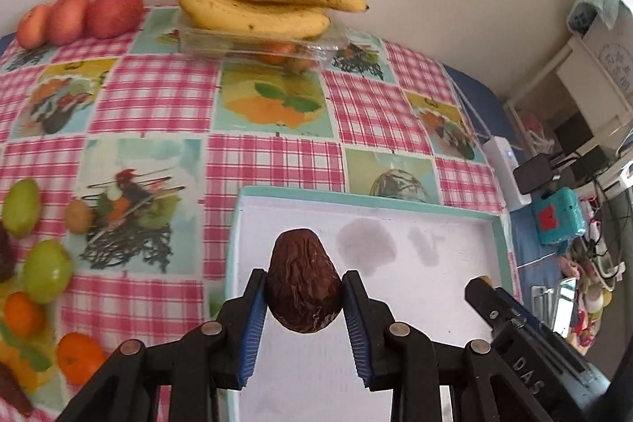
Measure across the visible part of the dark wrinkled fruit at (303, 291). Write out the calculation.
Actual size ≈ 4.2 cm
Edge pixels: (276, 240), (323, 327)
Size in the image = sqrt((323 - 276)^2 + (327 - 240)^2) = 99 px
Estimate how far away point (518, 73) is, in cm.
43.5
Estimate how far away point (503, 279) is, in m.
0.245
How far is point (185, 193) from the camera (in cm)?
20.7
